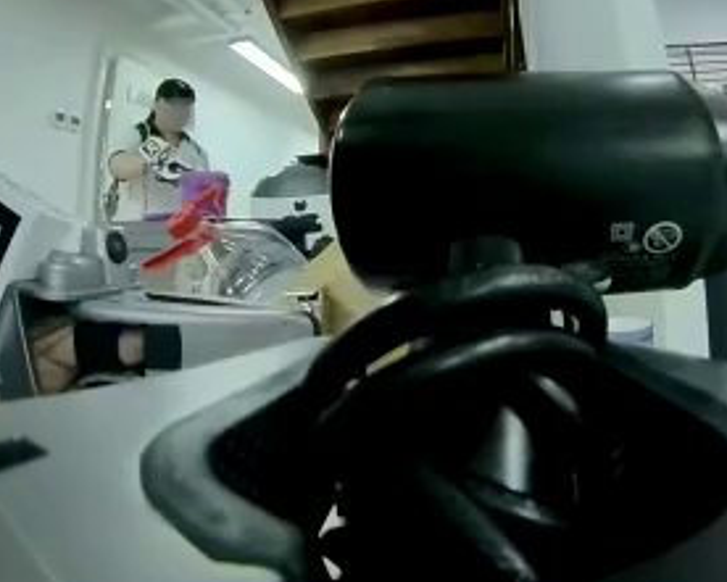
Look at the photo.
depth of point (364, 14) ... 68.7in
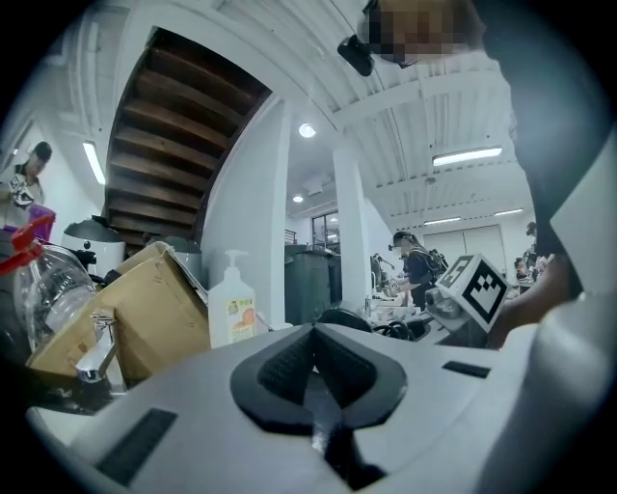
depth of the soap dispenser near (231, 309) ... 10.3in
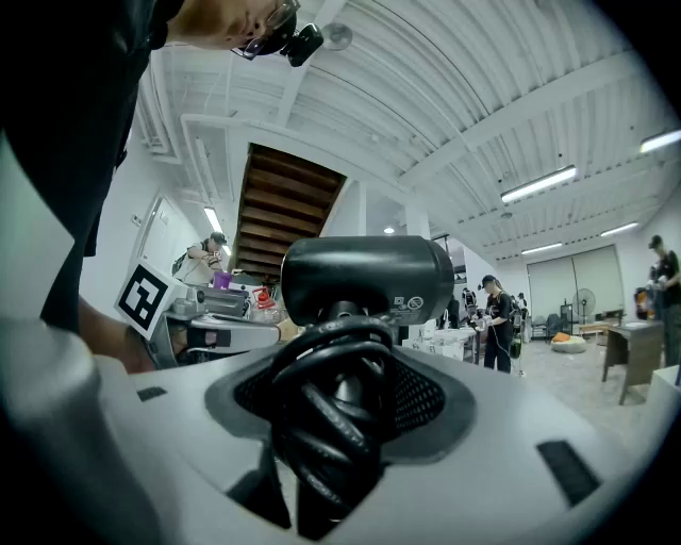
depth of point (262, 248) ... 98.0in
